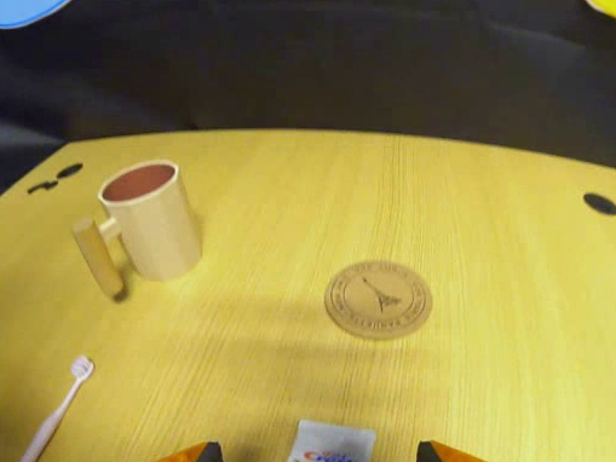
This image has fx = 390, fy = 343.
Operator: Fingers open to 20 cm. Is the coaster @ x=376, y=294 too wide for them? Reply YES or NO.
Robot: NO
Operator: To place the cup at the horizontal centre of the image, should we move it left or right?
Robot: right
Operator: Camera-relative depth: does the coaster @ x=376, y=294 move closer or farther to get to the small white toothpaste tube?
Robot: closer
Operator: To drag the cup across to the small white toothpaste tube, does it go up or down in the image?
Robot: down
